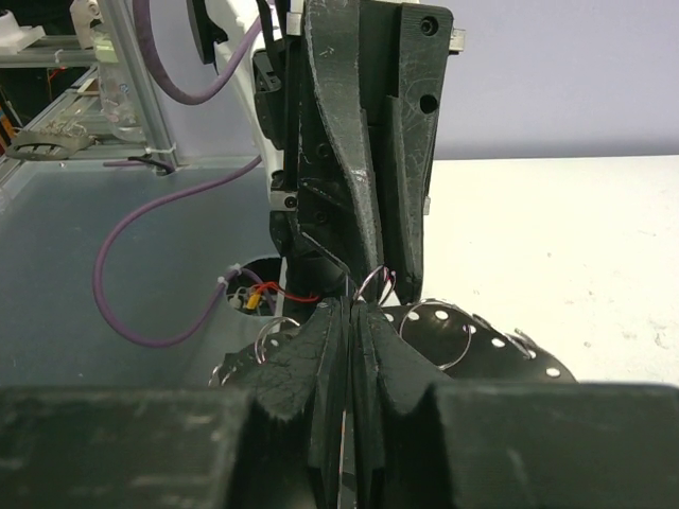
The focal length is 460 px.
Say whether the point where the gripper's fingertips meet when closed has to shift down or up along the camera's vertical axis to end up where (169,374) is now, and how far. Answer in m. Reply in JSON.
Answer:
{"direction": "down", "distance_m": 0.102}

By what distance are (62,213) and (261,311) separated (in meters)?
0.369

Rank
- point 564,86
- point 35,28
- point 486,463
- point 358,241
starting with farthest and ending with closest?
point 35,28
point 564,86
point 358,241
point 486,463

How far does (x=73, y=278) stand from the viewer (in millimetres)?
573

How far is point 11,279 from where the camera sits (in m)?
0.578

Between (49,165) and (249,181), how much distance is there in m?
0.349

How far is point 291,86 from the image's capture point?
8.13 inches

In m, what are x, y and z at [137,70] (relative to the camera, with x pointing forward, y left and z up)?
(0.644, 0.279, 0.255)

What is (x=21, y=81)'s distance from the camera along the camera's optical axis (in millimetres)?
1208

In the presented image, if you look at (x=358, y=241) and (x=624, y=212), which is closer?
(x=358, y=241)

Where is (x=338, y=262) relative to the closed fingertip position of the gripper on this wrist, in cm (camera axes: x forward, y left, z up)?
(4.2, 0.3, 1.5)

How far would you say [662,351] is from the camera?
454mm

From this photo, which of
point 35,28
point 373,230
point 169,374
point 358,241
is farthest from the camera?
point 35,28

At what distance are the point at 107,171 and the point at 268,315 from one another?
428 millimetres

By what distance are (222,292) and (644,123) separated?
687mm

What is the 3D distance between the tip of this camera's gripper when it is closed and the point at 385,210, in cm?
4.1

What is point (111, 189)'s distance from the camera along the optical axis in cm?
71.3

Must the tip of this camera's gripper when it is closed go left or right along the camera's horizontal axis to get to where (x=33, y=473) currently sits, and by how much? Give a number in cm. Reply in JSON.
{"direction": "left", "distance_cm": 2.4}

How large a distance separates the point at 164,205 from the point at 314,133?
1.764 ft

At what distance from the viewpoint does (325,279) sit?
50.2cm

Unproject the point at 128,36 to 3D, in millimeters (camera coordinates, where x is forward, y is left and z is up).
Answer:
(613, 277, 287)

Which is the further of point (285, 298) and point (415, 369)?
point (285, 298)

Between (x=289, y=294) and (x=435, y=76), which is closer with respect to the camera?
(x=435, y=76)

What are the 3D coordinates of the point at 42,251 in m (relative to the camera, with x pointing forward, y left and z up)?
(0.614, 0.387, 0.003)

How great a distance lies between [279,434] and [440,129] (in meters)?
0.727

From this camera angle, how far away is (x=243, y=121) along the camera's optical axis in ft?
2.337

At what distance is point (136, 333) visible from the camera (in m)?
0.508
